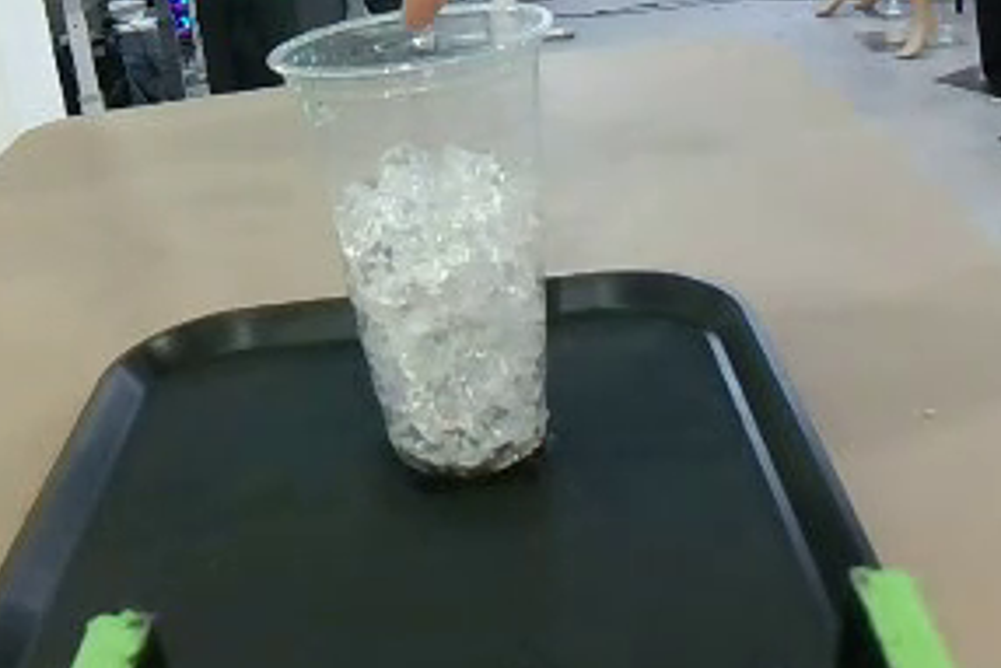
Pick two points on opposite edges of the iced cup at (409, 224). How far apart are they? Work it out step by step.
True size ≈ 14.0 cm
Endpoints: (409, 29), (409, 463)
Size in pixels = 463 − 29 = 434 px
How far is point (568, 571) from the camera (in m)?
0.351
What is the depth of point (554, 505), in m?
0.383
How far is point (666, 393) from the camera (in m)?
0.434
